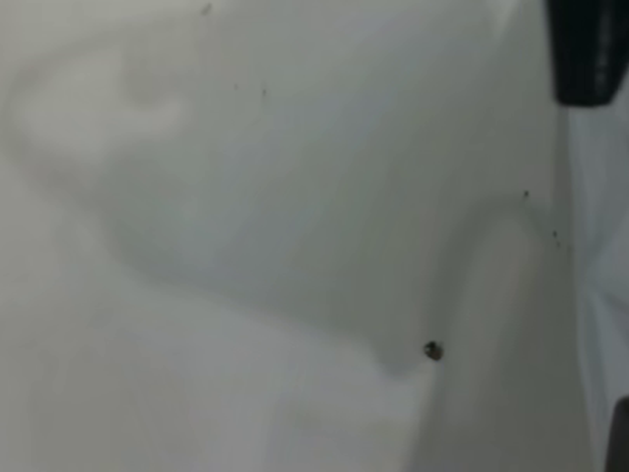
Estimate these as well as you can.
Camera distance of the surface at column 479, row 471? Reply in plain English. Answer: From where the picture was taken, the surface at column 479, row 471 is about 21.7 centimetres away.
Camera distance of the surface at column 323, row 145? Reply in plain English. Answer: From where the picture was taken, the surface at column 323, row 145 is about 24.9 centimetres away.
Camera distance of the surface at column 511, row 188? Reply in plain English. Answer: From where the picture was taken, the surface at column 511, row 188 is about 24.4 centimetres away.
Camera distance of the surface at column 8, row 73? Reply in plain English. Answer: From where the picture was taken, the surface at column 8, row 73 is about 25.8 centimetres away.
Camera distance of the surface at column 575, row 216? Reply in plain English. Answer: From where the picture was taken, the surface at column 575, row 216 is about 23.9 centimetres away.
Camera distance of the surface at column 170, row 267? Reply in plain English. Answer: From where the picture was taken, the surface at column 170, row 267 is about 23.6 centimetres away.
